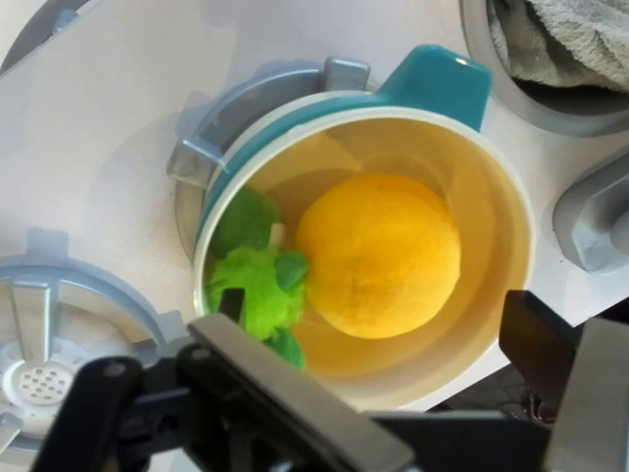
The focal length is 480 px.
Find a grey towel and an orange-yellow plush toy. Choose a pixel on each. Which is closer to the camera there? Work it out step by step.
Grey towel: at (619, 44), depth: about 21.8 cm
Orange-yellow plush toy: at (377, 241), depth: about 17.0 cm
Comparison: 17.0 < 21.8
Answer: orange-yellow plush toy
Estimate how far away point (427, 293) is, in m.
0.174
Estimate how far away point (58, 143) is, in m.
0.213
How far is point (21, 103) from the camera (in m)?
0.204
